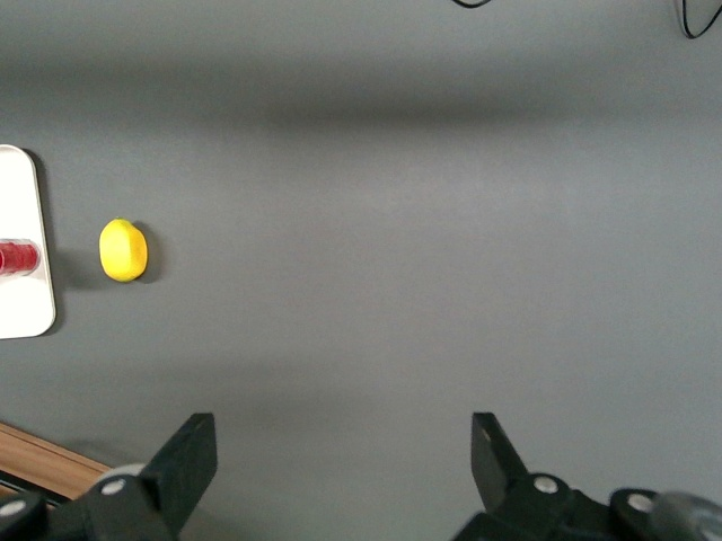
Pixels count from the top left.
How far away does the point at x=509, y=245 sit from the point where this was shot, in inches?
23.1

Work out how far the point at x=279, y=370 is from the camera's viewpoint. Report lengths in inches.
23.8

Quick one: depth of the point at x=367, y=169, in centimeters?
57.4

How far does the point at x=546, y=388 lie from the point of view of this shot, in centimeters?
61.4

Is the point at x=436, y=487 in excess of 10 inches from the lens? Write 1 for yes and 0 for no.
1

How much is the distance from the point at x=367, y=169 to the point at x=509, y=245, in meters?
0.210

